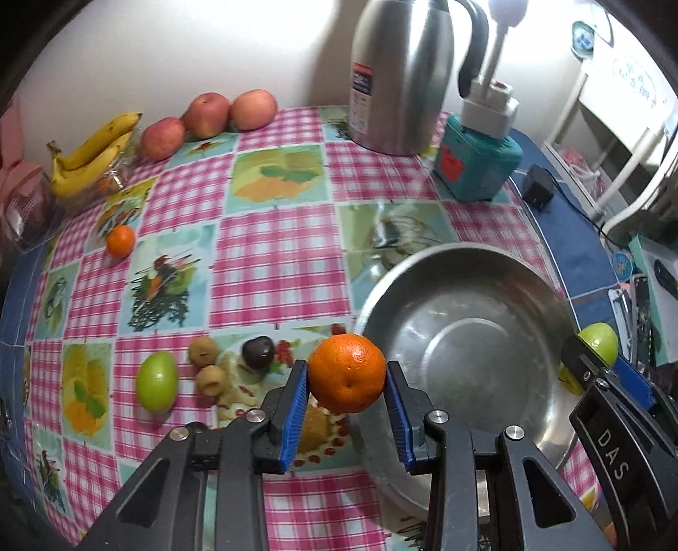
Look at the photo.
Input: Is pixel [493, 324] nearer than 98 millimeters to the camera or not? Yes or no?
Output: no
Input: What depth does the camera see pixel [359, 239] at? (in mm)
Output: From the lens, pixel [359, 239] is about 243 millimeters away.
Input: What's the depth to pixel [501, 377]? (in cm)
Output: Measured from the camera, pixel [501, 377] is 20 centimeters away.
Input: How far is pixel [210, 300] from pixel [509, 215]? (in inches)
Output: Measured in 3D, the distance from pixel [210, 300] to pixel [509, 215] is 14 inches.
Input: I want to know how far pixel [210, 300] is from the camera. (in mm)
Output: Looking through the camera, pixel [210, 300] is about 213 millimeters away.
